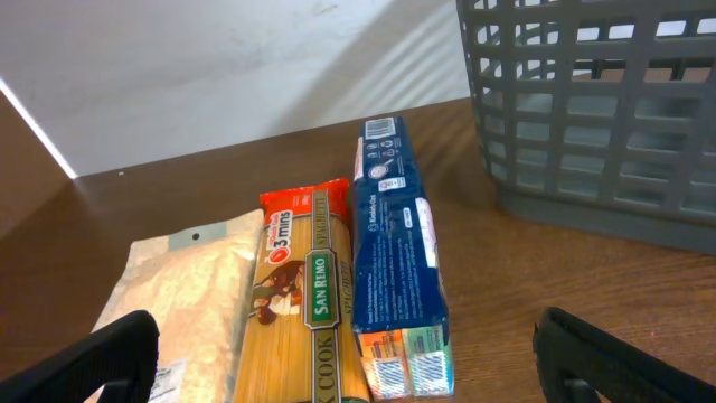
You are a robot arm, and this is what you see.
[request] Tell me the sideways offset of the spaghetti pack at (x=398, y=298) relative to the end effector. Measure in m. Answer in a sentence.
[reply] I'd say 0.02 m right.
[request] What distance is the spaghetti pack at (x=398, y=298) from the camera at? Measure in m. Tell me briefly.
[reply] Depth: 0.20 m.
